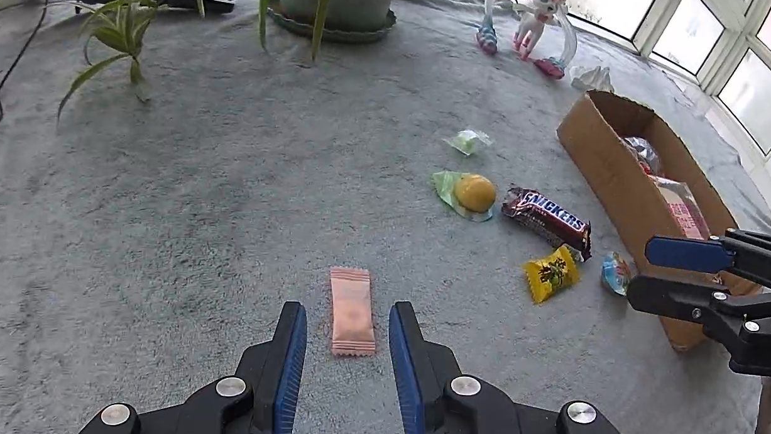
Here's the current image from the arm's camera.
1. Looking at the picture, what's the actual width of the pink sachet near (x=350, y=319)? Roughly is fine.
2 cm
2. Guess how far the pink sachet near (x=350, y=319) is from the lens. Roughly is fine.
19 cm
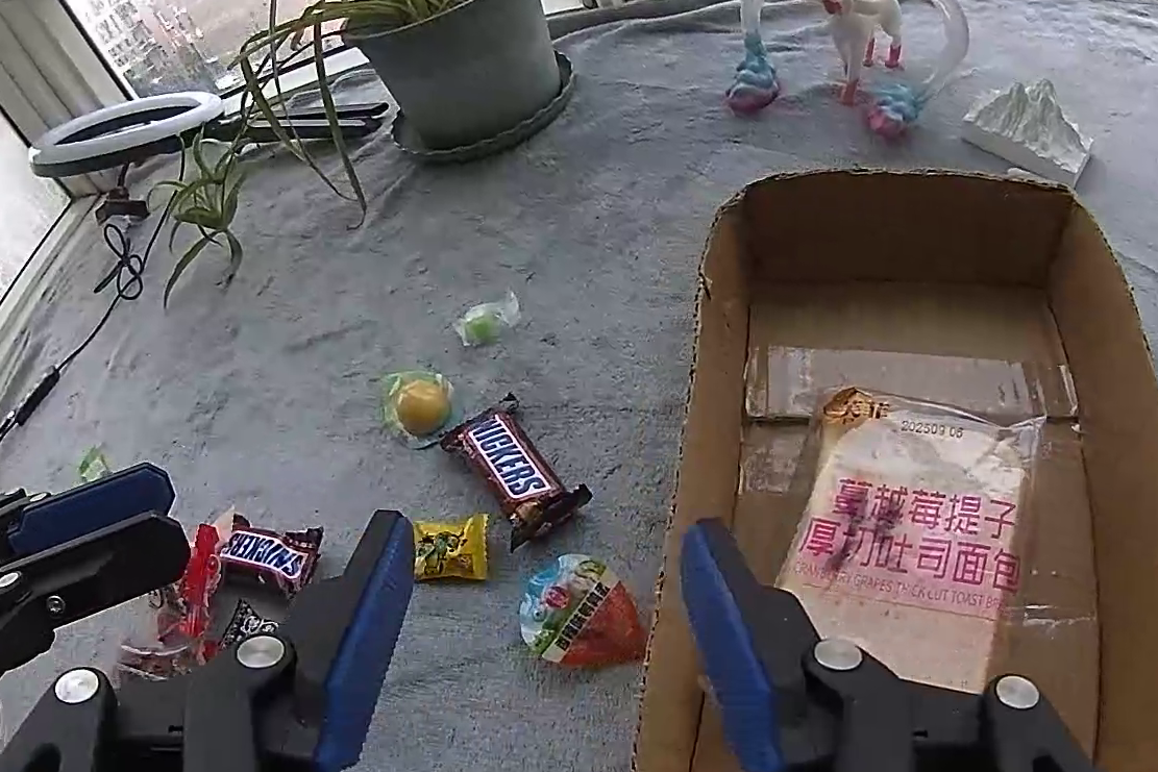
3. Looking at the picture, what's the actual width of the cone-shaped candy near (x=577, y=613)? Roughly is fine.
4 cm
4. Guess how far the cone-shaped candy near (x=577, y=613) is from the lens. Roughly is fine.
22 cm
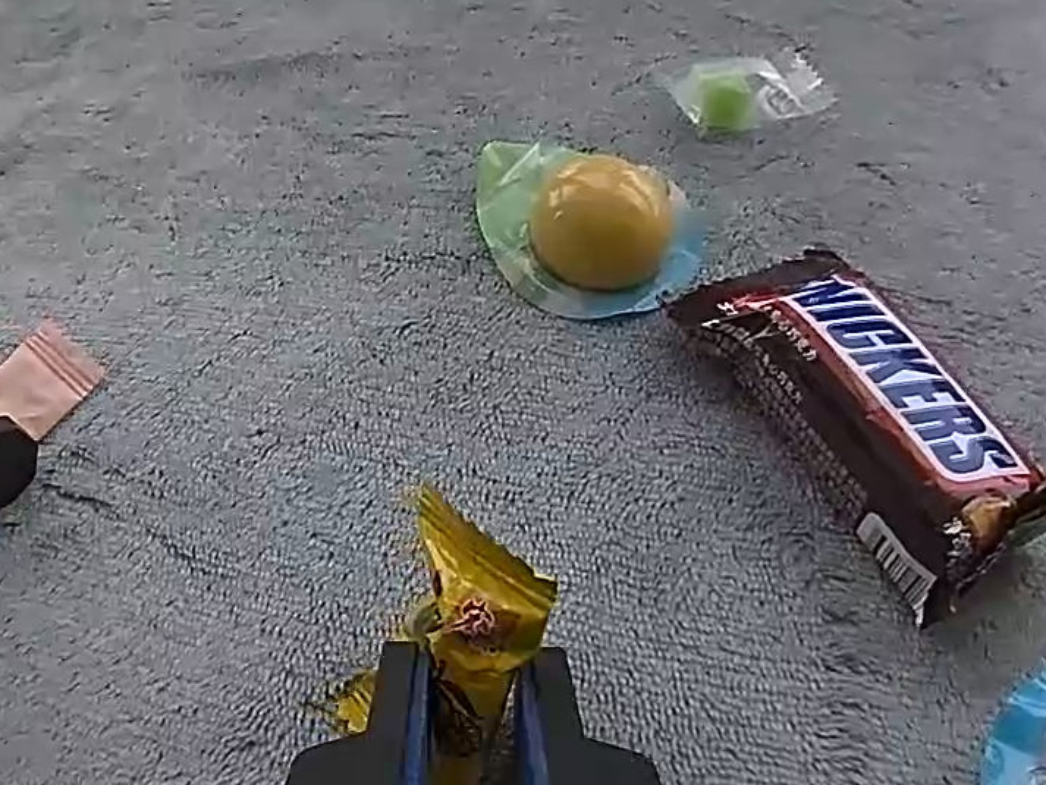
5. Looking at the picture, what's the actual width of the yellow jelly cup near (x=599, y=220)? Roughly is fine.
3 cm
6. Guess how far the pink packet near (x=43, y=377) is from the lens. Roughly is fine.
17 cm
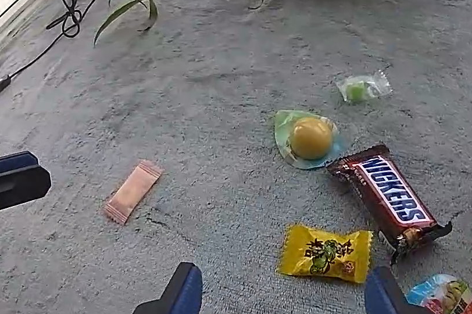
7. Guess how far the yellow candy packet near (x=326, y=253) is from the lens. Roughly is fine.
18 cm
